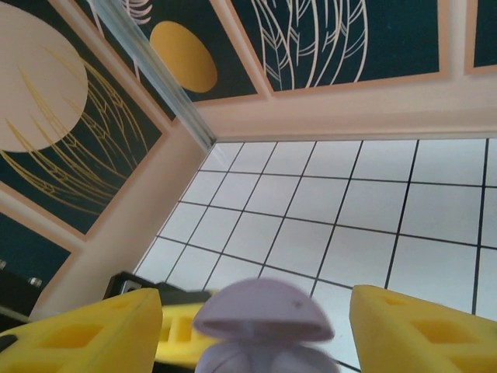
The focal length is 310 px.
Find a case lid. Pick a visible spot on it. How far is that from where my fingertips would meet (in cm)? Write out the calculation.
Where the fingertips would meet: at (255, 302), depth ≈ 9.3 cm
Case lid: at (256, 308), depth ≈ 9.6 cm
Forward = object depth − fingertip depth = 9.6 − 9.3 = 0.3 cm
Right of the fingertips ≈ 0.1 cm
Down from the fingertips ≈ 0.3 cm
Distance = √(forward² + right² + down²) = √(0.3² + 0.1² + 0.3²) = 0.4 cm
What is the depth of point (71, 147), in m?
0.623
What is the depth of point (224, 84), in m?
0.711
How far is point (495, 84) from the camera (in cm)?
45.5
